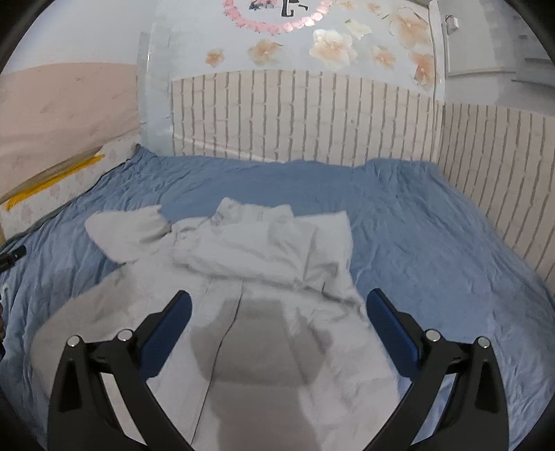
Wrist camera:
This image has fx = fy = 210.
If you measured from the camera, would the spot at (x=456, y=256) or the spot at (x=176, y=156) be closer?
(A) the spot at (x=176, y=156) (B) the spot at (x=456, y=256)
(B) the spot at (x=456, y=256)
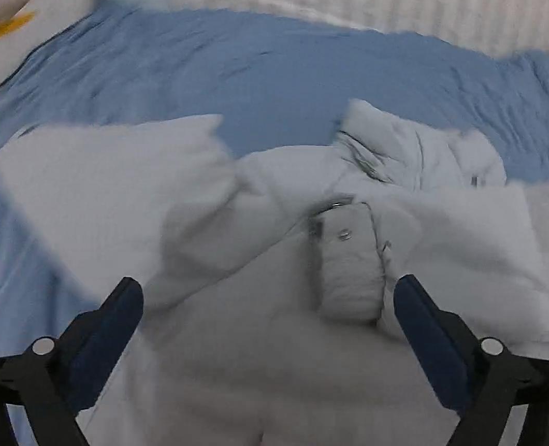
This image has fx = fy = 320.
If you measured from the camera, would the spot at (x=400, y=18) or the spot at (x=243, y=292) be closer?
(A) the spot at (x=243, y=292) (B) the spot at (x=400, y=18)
(A) the spot at (x=243, y=292)
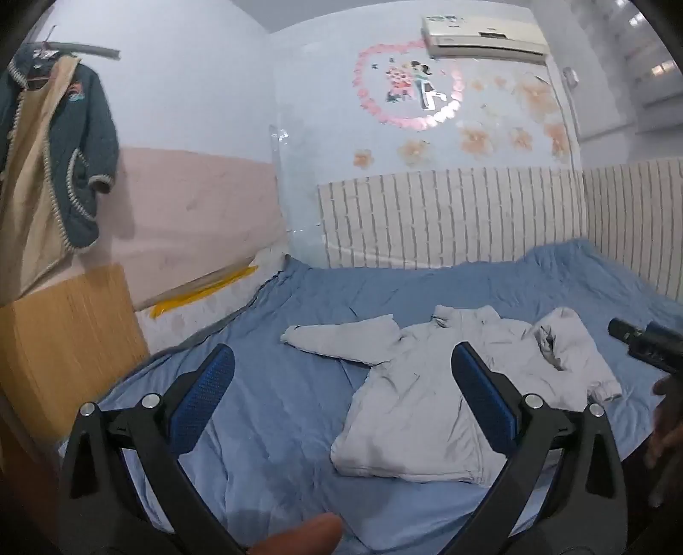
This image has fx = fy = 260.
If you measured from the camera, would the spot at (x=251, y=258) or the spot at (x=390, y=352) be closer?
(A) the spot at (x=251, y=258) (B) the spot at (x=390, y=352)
(B) the spot at (x=390, y=352)
